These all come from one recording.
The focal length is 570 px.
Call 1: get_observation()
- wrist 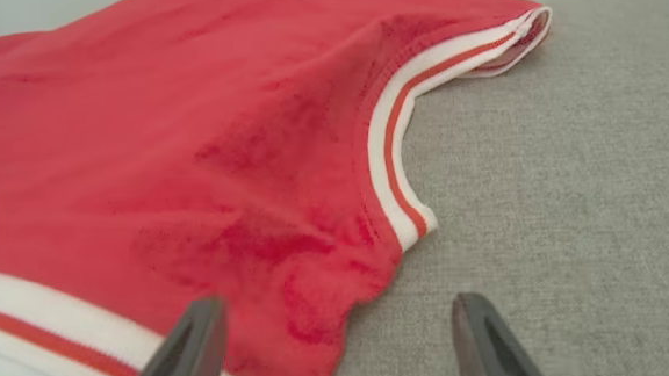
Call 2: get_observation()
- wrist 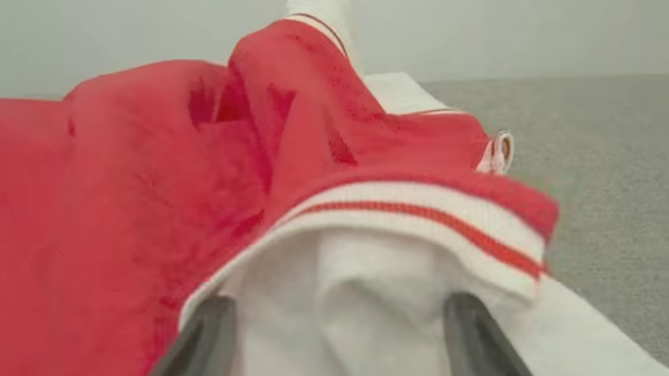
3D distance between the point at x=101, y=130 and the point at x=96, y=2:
33 cm
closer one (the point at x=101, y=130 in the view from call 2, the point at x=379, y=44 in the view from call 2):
the point at x=101, y=130 in the view from call 2
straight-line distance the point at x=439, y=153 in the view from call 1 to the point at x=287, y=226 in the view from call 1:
8 cm
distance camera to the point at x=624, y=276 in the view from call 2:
20 cm
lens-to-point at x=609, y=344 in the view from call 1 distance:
13 cm
